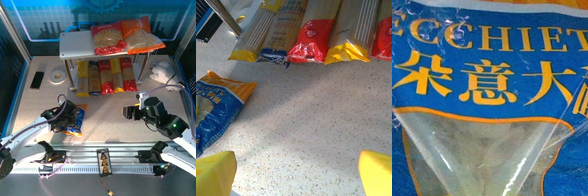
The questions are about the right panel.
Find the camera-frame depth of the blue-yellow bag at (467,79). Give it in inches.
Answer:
I'd say 3.3 in.
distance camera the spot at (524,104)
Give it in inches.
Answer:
I'd estimate 3.3 in.
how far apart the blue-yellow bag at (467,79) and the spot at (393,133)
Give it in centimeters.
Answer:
It comes to 2.9 cm.
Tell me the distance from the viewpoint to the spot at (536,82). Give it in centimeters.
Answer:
About 8.9 cm from the camera.
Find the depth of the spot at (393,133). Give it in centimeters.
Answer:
Roughly 7.9 cm from the viewpoint.
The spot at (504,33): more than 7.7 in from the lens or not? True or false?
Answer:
False.
